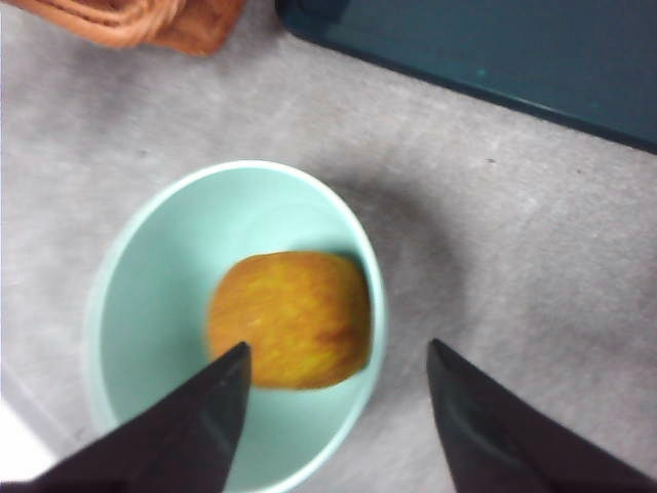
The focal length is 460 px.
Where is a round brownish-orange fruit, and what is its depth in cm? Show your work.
Location: (298, 305)
Edge pixels: (288, 252), (288, 387)
Size in pixels = 387 - 252 = 135 px
Physical size ~ 5.1 cm
Distance from the camera = focal length * physical size / size in pixels = 460 * 5.1 / 135 = 17.4 cm
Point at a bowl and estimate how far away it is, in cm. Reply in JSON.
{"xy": [233, 211], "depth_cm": 20.7}
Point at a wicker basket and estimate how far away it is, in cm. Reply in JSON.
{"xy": [190, 26], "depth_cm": 23.6}
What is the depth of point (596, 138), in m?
0.188
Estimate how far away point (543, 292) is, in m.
0.183
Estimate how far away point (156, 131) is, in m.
0.273
